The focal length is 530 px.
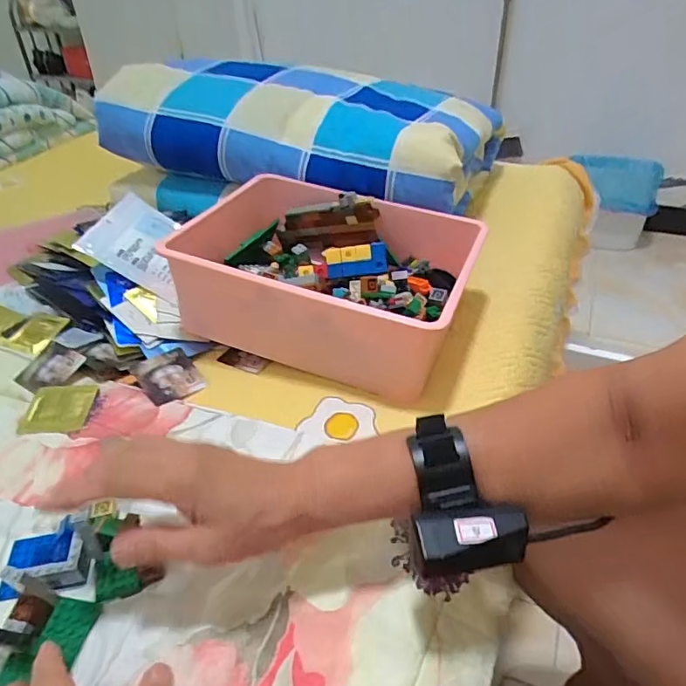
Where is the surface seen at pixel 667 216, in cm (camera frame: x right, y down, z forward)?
(105.6, -41.1, 172.9)

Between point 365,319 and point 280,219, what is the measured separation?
0.272 m

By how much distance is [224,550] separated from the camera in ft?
1.036

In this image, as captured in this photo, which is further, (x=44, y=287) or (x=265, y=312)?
(x=44, y=287)

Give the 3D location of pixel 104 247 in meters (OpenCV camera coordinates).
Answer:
(-0.277, -0.111, 0.615)

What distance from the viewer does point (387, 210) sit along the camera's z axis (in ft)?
2.014

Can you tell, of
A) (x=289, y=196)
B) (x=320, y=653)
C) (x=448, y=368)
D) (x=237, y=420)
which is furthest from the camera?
(x=289, y=196)

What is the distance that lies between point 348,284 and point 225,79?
16.82 inches

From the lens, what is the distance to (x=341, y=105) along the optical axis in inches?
28.35

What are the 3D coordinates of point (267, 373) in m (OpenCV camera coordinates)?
(-0.081, 0.033, 0.572)

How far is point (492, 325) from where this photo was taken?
633 millimetres

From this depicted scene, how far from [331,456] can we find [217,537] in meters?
0.088

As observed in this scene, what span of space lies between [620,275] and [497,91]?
2.278 ft

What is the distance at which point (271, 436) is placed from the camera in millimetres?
491

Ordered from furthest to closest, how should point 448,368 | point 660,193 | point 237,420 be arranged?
point 660,193
point 448,368
point 237,420

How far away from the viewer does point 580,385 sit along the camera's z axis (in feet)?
1.133

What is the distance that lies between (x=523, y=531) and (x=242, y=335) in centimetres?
35.1

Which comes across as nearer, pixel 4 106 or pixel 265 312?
pixel 265 312

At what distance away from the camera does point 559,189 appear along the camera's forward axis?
3.387ft

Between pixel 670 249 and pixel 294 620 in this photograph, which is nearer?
pixel 294 620

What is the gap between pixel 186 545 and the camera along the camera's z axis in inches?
12.53

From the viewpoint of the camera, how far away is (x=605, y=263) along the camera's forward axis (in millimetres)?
1685
